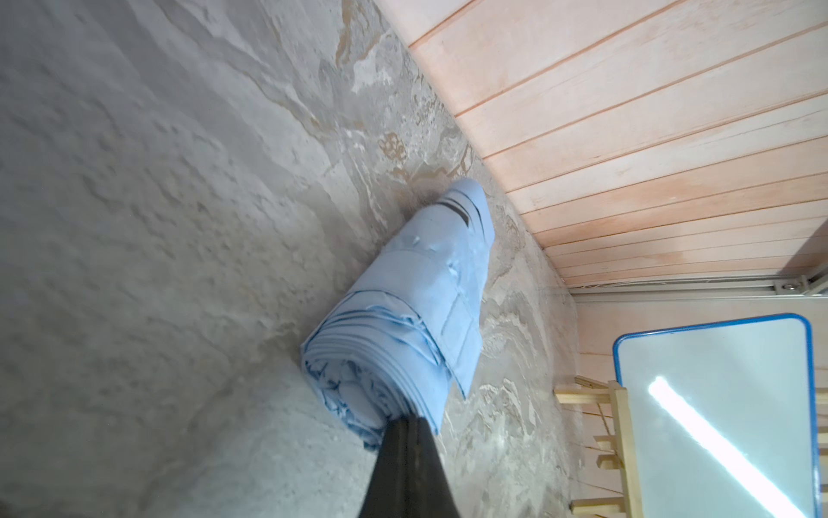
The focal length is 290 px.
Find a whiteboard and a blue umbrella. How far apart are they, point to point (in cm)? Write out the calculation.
Whiteboard: pixel (717, 404), depth ≈ 36.7 cm
Blue umbrella: pixel (416, 291), depth ≈ 10.9 cm
Gap in the image plane ≈ 42.1 cm
Depth gap = 36.7 - 10.9 = 25.8 cm
Distance = √(gap in the image plane² + depth gap²) = √(42.1² + 25.8²) = 49.4 cm
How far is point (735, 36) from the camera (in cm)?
20.1
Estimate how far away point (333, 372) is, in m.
0.102
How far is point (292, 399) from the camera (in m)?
0.107
